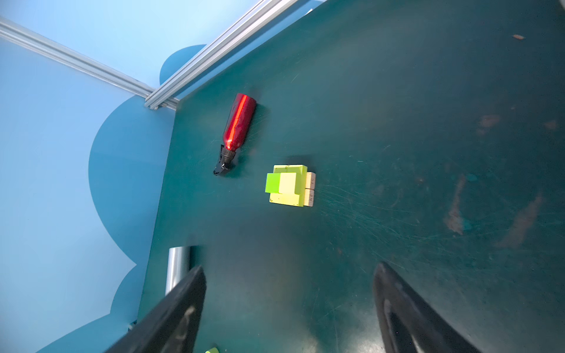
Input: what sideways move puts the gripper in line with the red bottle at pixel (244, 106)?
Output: left by 8.1 centimetres
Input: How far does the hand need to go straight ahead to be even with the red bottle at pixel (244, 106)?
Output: 37.5 centimetres
